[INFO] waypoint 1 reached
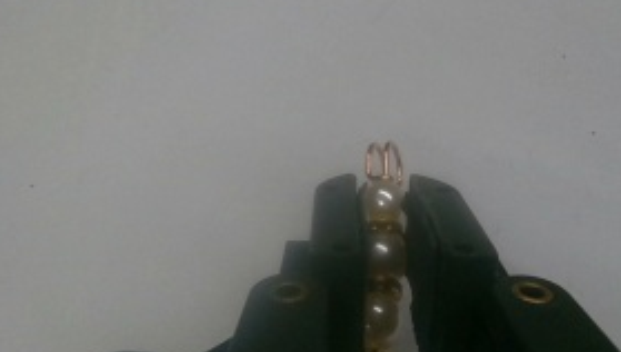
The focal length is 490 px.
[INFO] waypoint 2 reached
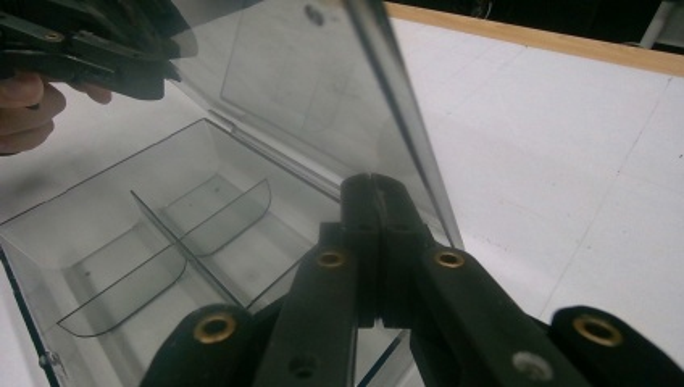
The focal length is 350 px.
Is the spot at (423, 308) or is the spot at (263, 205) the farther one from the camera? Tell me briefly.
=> I think the spot at (263, 205).
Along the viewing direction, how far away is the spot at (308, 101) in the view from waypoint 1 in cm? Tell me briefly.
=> It's about 17.2 centimeters away.
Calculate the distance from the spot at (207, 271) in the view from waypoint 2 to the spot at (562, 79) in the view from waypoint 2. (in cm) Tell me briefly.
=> I'd say 32.4 centimeters.
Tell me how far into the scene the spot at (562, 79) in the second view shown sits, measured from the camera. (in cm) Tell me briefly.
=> The spot at (562, 79) in the second view shown sits about 30.6 centimeters away.
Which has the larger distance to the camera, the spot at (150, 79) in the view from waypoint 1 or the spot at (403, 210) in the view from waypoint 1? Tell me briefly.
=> That's the spot at (150, 79) in the view from waypoint 1.
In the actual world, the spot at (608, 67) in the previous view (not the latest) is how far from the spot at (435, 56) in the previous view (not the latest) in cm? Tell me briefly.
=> ~6.0 centimeters
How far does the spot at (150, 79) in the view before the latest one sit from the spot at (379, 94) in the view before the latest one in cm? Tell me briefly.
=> Looks like 8.7 centimeters.
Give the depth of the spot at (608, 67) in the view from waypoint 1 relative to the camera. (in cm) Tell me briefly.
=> The spot at (608, 67) in the view from waypoint 1 sits about 16.4 centimeters away.
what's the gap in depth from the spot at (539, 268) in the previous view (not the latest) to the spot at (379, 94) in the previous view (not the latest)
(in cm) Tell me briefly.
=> by 4.6 centimeters
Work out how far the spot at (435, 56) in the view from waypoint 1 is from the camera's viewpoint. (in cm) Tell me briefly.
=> Estimated at 17.8 centimeters.
